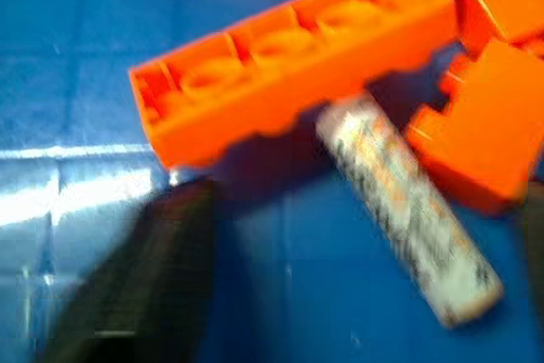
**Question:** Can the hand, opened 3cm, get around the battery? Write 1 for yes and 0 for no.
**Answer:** 1

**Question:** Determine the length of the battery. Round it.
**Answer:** About 5cm.

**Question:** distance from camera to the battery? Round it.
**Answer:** Somewhere near 9cm.

